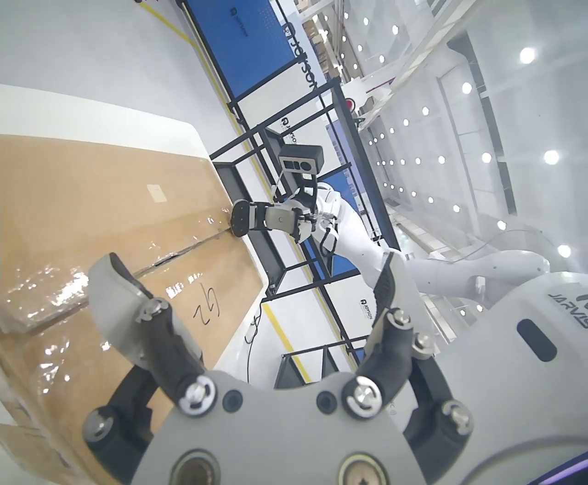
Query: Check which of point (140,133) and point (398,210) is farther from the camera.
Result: point (398,210)
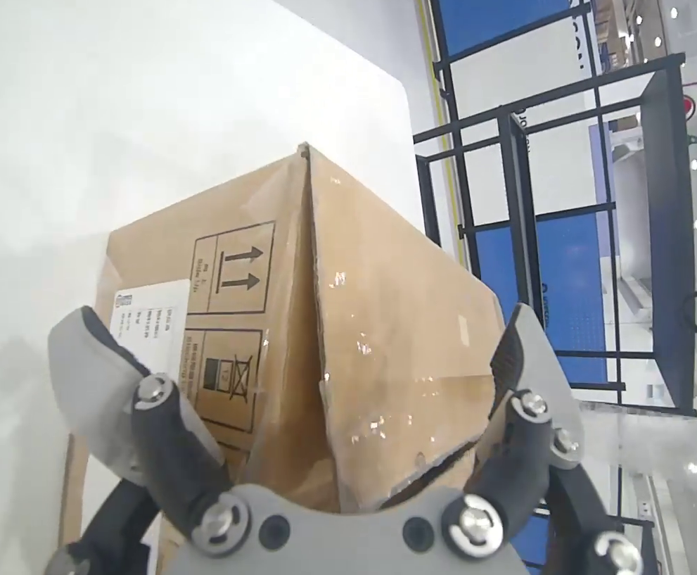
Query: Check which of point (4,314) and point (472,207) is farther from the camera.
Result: point (472,207)
